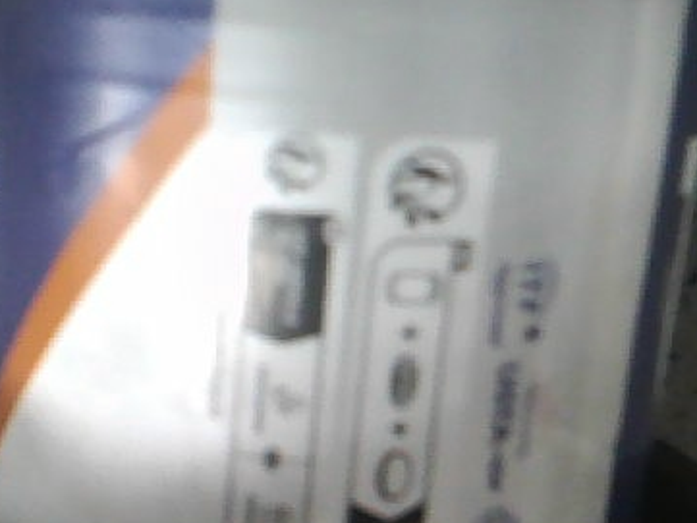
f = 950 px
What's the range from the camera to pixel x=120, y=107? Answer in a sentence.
I'd estimate 7.1 cm.

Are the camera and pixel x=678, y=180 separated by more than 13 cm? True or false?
False

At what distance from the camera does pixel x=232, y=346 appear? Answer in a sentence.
Pixel x=232, y=346 sits about 7.4 cm away.

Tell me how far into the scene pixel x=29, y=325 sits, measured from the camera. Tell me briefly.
Around 8.0 cm.

